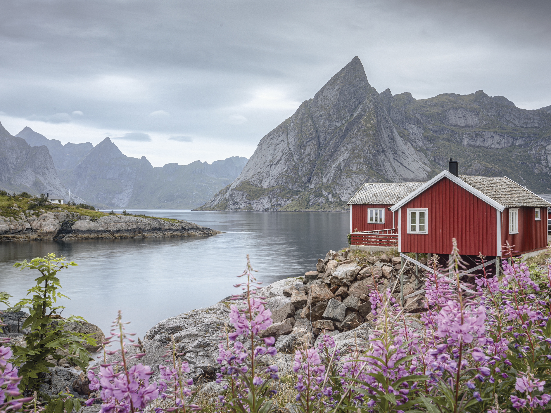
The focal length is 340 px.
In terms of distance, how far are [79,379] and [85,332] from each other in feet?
33.2

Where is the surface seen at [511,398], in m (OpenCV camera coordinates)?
(2.36, 1.92, 3.38)

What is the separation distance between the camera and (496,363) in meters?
4.00

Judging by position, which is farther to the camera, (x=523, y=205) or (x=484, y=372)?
(x=523, y=205)

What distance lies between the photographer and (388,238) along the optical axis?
32602 millimetres

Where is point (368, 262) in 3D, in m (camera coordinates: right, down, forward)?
(7.51, 4.53, 27.60)

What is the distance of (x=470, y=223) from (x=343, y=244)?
147ft

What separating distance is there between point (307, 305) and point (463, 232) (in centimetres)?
1120

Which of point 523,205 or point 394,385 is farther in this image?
point 523,205

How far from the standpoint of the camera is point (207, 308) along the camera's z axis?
2712 centimetres

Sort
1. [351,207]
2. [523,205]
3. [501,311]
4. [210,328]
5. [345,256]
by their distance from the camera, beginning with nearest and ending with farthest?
[501,311]
[210,328]
[523,205]
[345,256]
[351,207]

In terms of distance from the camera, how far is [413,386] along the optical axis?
3854 mm

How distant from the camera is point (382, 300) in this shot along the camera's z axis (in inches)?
150

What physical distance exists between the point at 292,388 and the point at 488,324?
415cm

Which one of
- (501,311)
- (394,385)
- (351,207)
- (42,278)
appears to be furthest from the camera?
(351,207)

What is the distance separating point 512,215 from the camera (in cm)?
2254

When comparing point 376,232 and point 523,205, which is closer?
point 523,205

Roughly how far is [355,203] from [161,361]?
27.6m

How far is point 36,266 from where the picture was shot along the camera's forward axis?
781 centimetres

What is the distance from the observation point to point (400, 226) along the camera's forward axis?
967 inches

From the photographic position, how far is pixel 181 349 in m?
15.6

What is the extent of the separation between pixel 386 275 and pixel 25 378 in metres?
21.6

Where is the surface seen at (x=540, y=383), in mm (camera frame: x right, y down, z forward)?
(2557, 1711, 3264)
